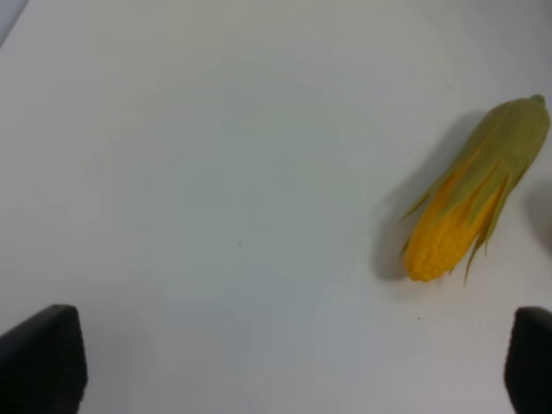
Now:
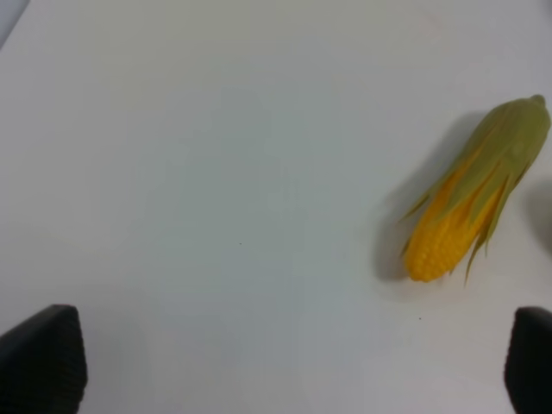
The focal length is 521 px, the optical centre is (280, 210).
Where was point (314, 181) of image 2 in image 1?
[313, 181]
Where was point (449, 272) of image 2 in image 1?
[449, 272]
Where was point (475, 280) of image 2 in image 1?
[475, 280]
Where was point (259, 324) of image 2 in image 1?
[258, 324]
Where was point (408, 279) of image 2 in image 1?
[407, 279]
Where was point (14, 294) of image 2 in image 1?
[14, 295]
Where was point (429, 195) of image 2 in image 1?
[428, 195]
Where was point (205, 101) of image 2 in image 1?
[205, 101]
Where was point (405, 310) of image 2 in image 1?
[405, 310]
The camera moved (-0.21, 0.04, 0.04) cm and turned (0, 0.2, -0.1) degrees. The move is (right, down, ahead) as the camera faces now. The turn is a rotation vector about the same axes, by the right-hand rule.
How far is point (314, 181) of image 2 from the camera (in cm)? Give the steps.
In image 1: (313, 181)
Lens distortion: small
With the camera's turn undone = (313, 181) rotated by (0, -0.2, 0.1) degrees = (311, 181)
Shift in x = 311 − 314 = -3 px, too small to triangulate
Depth by eye ≈ 43.3 cm
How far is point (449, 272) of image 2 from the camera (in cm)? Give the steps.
In image 1: (449, 272)
Lens distortion: small
With the camera's turn undone = (449, 272) rotated by (0, -0.2, 0.1) degrees = (447, 272)
Shift in x = 447 − 449 = -2 px, too small to triangulate
Depth by eye ≈ 40.5 cm
